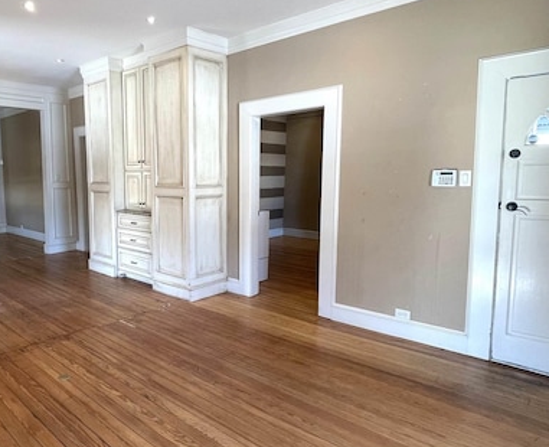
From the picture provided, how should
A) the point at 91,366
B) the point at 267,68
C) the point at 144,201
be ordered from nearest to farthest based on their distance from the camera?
the point at 91,366 < the point at 267,68 < the point at 144,201

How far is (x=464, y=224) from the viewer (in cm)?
315

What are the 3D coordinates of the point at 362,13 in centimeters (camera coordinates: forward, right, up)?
(344, 74, 181)

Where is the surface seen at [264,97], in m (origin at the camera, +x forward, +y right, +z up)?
(4.15, -0.13, 1.34)

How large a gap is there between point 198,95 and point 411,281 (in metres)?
2.83

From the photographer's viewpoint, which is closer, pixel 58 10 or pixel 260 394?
pixel 260 394

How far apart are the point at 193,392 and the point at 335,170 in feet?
7.38

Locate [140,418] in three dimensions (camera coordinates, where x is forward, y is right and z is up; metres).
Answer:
(2.23, -0.78, -1.13)

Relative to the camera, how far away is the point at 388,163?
3.43m

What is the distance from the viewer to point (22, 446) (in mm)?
1942

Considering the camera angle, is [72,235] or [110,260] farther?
[72,235]

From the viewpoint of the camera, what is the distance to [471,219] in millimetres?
3118

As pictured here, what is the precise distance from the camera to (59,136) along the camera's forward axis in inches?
264

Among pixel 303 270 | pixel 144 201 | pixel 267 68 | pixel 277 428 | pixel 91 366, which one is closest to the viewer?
pixel 277 428

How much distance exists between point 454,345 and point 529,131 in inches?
65.5

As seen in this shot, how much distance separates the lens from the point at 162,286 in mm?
4619

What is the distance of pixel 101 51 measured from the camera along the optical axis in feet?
15.6

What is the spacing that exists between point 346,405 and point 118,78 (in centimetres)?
478

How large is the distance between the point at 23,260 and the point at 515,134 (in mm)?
6737

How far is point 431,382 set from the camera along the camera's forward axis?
110 inches

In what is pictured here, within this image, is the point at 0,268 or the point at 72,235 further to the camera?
the point at 72,235

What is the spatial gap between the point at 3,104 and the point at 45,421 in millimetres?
5923

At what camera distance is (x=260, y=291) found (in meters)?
4.78
